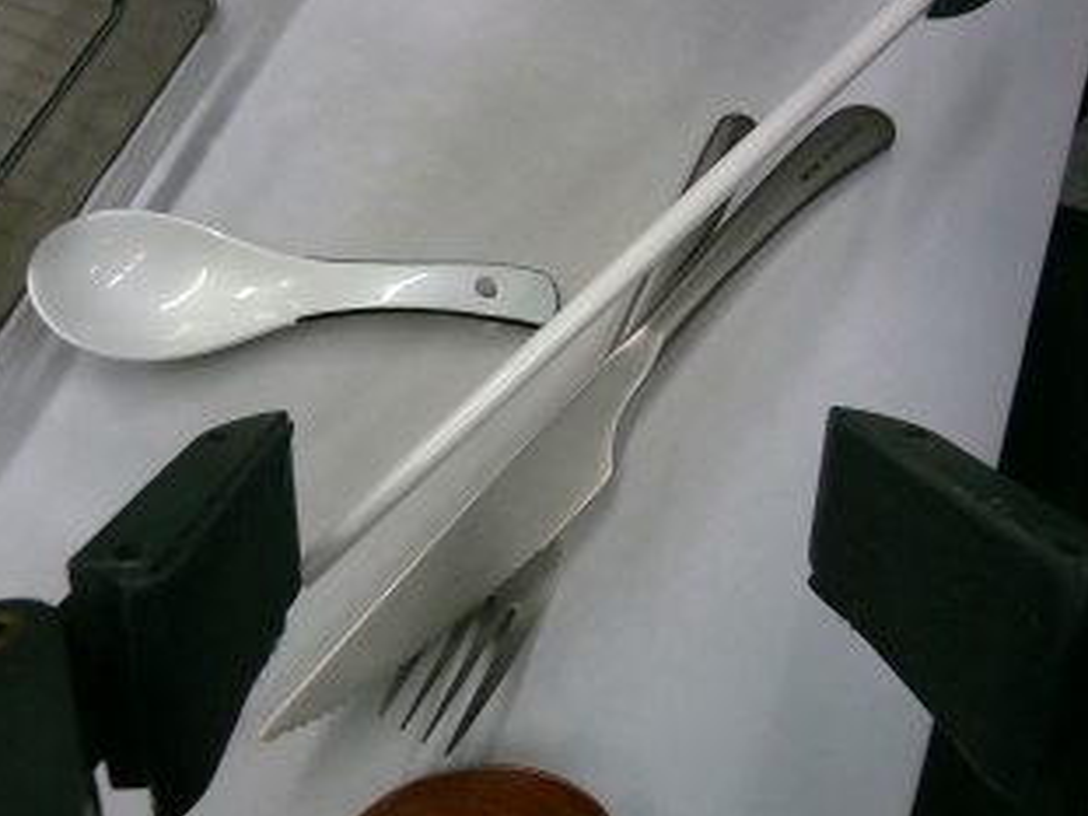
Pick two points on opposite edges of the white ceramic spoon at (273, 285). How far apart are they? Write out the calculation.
Physical size ≈ 13.4 cm
Opposite edges: (29, 285), (554, 285)
Size in the image = 554 - 29 = 525 px
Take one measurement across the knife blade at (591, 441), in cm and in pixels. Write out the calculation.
Physical size ≈ 1.7 cm
Opposite edges: (560, 412), (611, 460)
Size in the image = √((611 - 560)² + (460 - 412)²) = 70 px
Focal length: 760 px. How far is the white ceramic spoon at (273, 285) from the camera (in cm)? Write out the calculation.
Depth = focal length · physical size / size in the image = 760 · 13.4 / 525 = 19.4 cm
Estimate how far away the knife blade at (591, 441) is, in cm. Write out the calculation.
Depth = focal length · physical size / size in the image = 760 · 1.7 / 70 = 18.5 cm
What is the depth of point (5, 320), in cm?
20.9
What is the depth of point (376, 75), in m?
0.235
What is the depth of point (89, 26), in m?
0.197
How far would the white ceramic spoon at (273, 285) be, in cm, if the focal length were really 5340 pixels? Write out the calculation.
Depth = focal length · physical size / size in the image = 5340 · 13.4 / 525 = 136.3 cm
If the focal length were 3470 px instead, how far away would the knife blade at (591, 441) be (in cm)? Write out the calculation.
Depth = focal length · physical size / size in the image = 3470 · 1.7 / 70 = 84.3 cm
